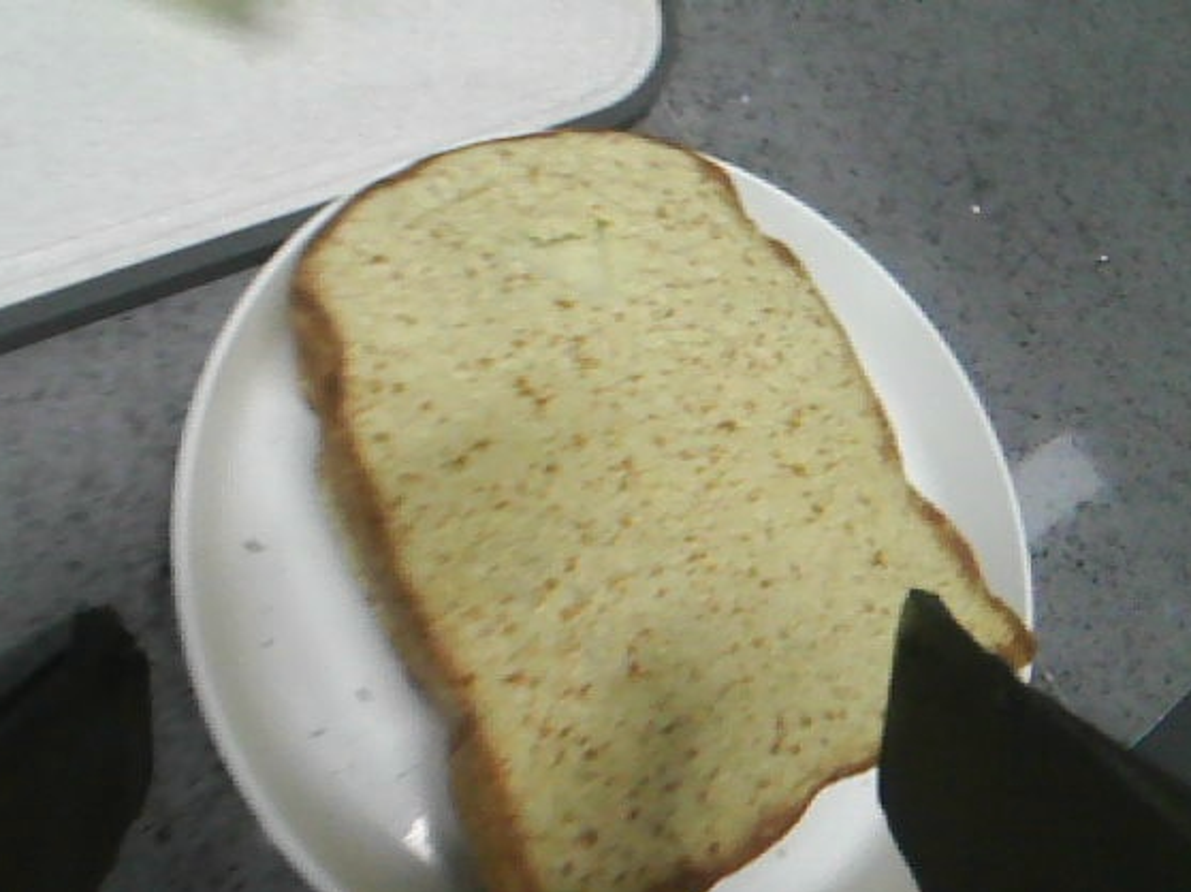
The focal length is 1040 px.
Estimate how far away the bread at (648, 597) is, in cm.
18.7
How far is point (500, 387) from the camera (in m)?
0.191
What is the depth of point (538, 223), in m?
0.205
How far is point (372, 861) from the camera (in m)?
0.183
